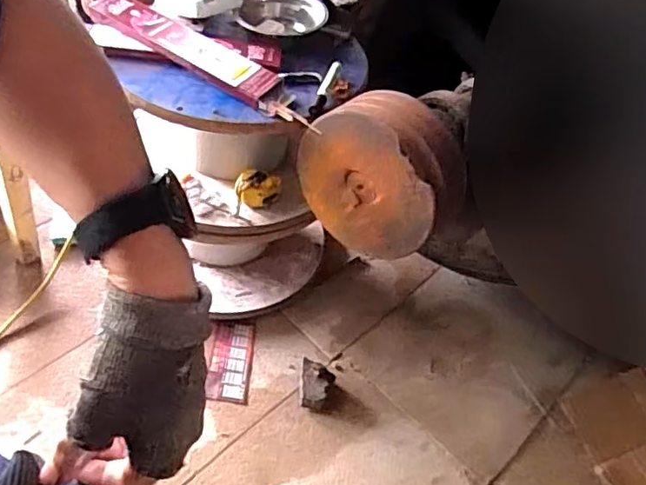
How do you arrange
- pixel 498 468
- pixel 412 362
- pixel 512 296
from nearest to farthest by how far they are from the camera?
pixel 498 468, pixel 412 362, pixel 512 296

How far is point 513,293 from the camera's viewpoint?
120.3 cm

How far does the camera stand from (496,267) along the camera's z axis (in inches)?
43.48

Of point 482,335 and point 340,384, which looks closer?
point 340,384

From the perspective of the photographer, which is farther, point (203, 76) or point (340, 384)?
point (340, 384)

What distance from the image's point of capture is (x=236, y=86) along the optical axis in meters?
0.795

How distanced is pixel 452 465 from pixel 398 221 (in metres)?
0.423

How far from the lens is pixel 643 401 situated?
3.410 ft

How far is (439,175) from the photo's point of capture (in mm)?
707

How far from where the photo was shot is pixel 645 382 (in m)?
1.057

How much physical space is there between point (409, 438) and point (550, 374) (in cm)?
29.2

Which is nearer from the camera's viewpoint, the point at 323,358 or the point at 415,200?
the point at 415,200

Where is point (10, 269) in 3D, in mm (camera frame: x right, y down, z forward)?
(-590, 52, 1056)

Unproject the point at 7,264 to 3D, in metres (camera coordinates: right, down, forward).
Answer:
(-0.597, 0.042, 1.055)

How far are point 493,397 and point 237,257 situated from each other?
19.98 inches

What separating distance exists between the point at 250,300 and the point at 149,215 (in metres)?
0.766

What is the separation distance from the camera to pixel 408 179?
2.390 feet

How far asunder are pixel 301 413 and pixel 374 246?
327 mm

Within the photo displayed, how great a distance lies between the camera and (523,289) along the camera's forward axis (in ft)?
3.916

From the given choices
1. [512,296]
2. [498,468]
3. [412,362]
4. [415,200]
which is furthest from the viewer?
[512,296]

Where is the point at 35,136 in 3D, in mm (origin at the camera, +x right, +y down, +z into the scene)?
(-173, -63, 331)

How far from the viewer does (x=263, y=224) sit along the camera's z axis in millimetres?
922

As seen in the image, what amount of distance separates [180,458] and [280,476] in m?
0.584
